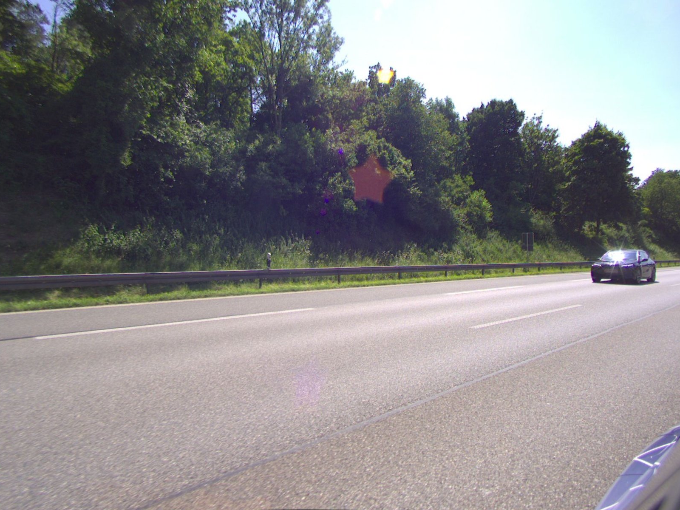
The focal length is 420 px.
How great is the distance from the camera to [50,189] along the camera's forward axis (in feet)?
55.1

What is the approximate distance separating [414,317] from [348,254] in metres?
14.9

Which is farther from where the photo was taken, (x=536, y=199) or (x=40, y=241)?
(x=536, y=199)

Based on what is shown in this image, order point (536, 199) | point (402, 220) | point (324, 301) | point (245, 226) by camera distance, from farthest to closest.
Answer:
point (536, 199), point (402, 220), point (245, 226), point (324, 301)

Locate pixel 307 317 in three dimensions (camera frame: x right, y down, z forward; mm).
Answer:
(-735, 1319, 9261)

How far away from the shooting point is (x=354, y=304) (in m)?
11.6

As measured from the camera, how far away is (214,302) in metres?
11.4

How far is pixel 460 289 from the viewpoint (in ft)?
54.4

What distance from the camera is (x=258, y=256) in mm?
18414

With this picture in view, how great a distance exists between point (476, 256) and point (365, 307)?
2331cm

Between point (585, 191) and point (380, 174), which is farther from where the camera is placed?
point (585, 191)

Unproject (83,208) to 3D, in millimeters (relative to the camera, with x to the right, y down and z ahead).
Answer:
(-10339, -1817, 16261)

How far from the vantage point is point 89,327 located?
756cm

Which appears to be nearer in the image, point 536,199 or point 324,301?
point 324,301

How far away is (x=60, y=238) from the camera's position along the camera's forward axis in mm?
14580

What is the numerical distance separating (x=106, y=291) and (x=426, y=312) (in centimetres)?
1018

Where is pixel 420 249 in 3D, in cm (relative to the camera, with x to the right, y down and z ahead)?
(522, -33, 2823)

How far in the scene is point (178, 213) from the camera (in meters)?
19.2

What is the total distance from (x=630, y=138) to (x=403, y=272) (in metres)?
44.2

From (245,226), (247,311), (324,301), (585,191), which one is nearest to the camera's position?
(247,311)

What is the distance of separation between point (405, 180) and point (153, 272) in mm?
18270

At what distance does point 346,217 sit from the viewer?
28.2m

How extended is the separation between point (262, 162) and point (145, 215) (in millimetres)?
6633
